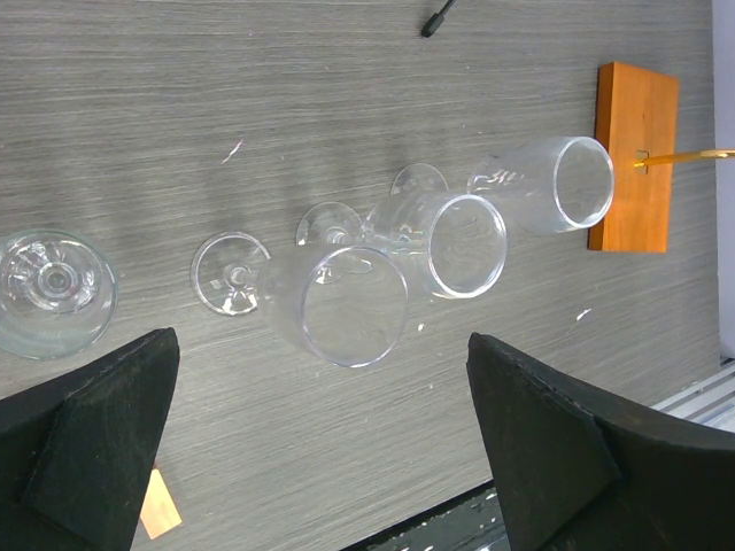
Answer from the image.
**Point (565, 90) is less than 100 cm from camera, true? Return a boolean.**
true

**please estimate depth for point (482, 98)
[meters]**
0.508 m

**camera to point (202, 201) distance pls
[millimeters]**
379 mm

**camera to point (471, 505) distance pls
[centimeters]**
54.1 cm

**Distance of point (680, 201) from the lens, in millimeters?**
685 mm

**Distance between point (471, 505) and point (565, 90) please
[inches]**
18.4 in

